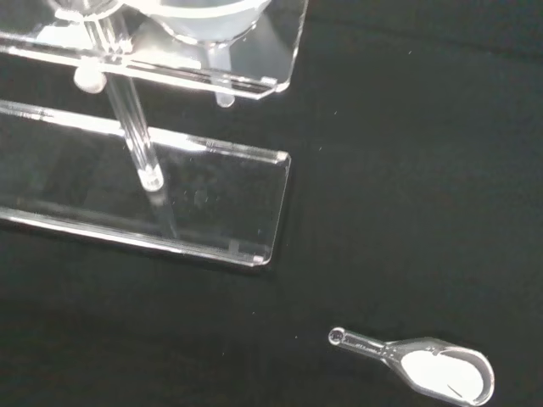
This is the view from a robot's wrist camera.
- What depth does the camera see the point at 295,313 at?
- 35.9 centimeters
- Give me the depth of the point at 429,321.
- 36.1 centimeters
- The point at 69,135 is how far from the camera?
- 41.6 centimeters
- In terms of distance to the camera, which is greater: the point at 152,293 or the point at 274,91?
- the point at 152,293
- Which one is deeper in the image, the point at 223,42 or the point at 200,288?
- the point at 200,288
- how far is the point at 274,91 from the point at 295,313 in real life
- 18.9 centimeters
